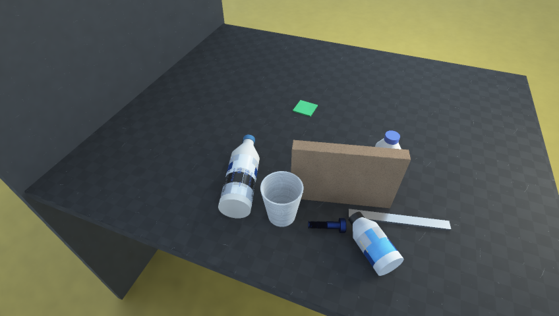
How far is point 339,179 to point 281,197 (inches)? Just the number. 5.1
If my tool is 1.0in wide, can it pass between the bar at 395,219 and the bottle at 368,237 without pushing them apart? No
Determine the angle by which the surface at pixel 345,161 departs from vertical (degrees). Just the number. 0
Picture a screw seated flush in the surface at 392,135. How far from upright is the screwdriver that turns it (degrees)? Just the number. 1
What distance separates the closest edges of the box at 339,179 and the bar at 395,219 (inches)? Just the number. 0.6
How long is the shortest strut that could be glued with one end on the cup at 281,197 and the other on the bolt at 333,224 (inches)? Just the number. 1.1
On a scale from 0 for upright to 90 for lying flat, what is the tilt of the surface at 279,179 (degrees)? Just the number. 8
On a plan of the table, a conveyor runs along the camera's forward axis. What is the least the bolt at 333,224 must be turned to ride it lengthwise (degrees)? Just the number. 89
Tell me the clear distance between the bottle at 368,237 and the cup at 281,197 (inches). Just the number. 4.1
